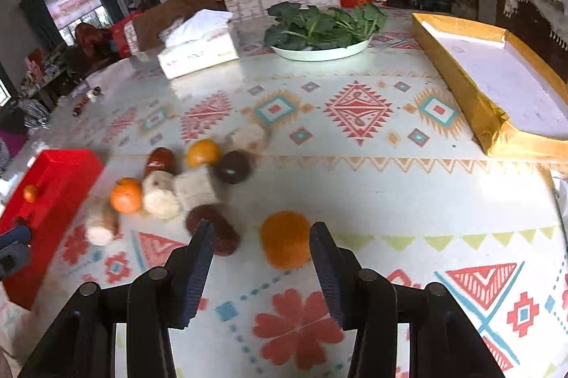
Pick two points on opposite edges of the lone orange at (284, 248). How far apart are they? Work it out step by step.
Actual size ≈ 3.5 cm
Endpoints: (284, 210), (285, 270)
Size in pixels = √((285 - 284)² + (270 - 210)²) = 60 px
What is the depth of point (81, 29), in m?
2.411
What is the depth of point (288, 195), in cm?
18.8
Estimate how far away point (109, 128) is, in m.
0.369
